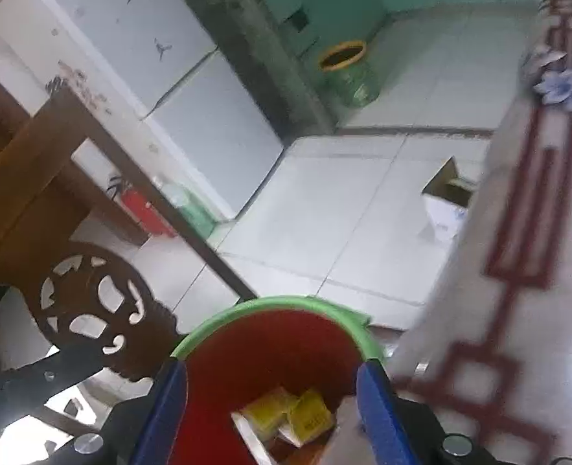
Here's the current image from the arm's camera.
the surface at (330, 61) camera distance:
194 cm
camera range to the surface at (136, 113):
138 cm
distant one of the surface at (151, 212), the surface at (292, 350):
the surface at (151, 212)
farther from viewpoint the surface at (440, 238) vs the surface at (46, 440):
the surface at (440, 238)
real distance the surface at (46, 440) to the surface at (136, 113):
114 cm
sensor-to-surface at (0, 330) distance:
242 cm
